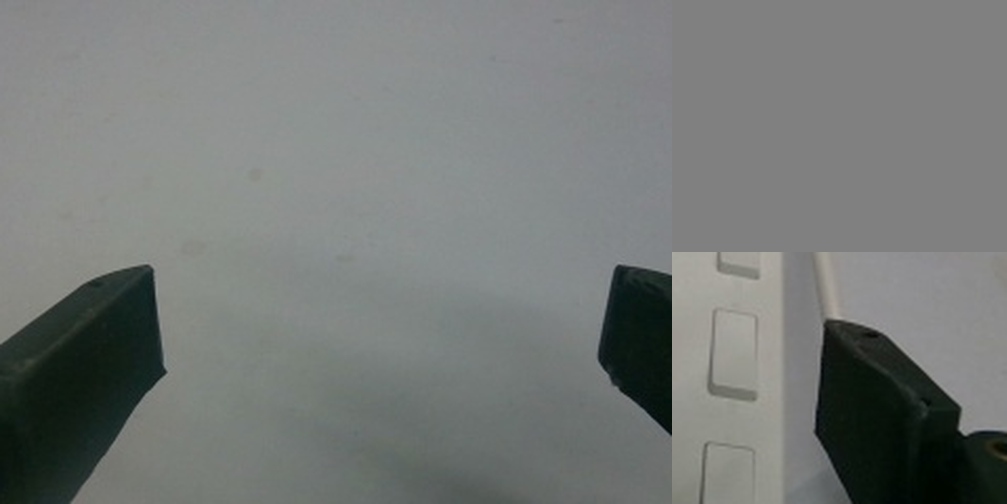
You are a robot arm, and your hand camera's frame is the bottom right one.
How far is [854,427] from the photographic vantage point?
0.099 meters

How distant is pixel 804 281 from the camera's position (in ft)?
0.735

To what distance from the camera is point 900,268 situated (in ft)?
0.825

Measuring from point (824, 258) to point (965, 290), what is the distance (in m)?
0.080

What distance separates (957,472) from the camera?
0.278 feet

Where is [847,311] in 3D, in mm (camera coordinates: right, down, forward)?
(2, -27, 227)

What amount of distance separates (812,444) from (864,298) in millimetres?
72

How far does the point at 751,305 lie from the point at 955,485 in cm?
11.0

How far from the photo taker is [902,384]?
0.088 m

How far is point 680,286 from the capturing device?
17.0cm

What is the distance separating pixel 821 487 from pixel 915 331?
83mm

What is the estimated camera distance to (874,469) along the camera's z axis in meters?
0.094

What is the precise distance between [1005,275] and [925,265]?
0.138ft

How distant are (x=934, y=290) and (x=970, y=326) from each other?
0.021 meters

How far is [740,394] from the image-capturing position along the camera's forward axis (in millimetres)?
159

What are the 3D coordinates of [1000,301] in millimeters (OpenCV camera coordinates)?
(69, -35, 267)

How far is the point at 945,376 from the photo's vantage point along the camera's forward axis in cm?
23.1

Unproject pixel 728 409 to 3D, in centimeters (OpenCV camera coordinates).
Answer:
(-3.2, 0.9, 15.6)
